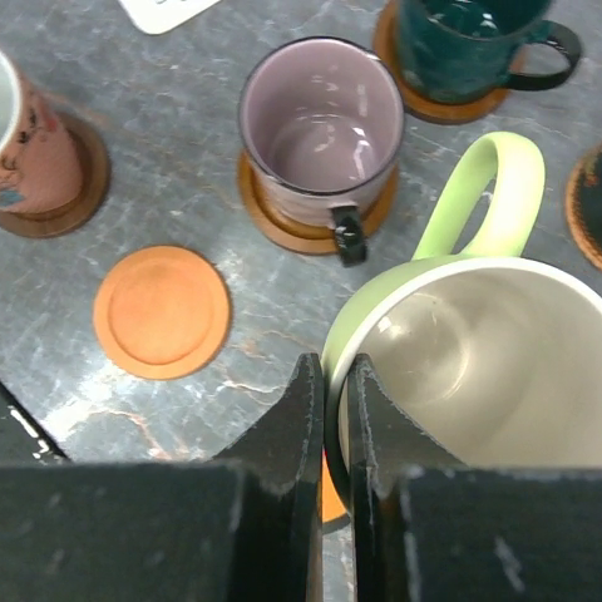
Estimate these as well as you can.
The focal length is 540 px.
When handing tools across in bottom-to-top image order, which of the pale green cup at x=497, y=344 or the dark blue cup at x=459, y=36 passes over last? the dark blue cup
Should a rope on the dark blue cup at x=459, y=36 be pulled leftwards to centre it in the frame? yes
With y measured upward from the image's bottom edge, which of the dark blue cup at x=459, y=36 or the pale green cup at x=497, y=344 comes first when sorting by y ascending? the pale green cup
